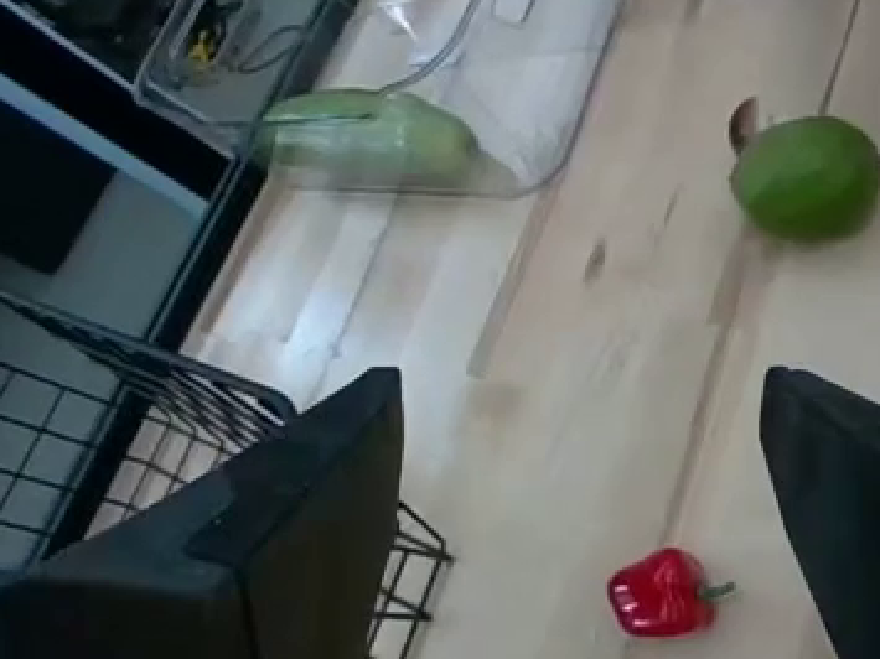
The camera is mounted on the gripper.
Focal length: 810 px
Input: Which side of the image should the small red pepper move toward to become horizontally centred?
Output: left
Input: The small red pepper is the goal: which vertical direction on screen gets the green round fruit near [806, 174] there?
Output: down
Input: If we moved the green round fruit near [806, 174] instead of the camera, which way sideways would it need to go to be horizontally centred in the photo?
Output: left
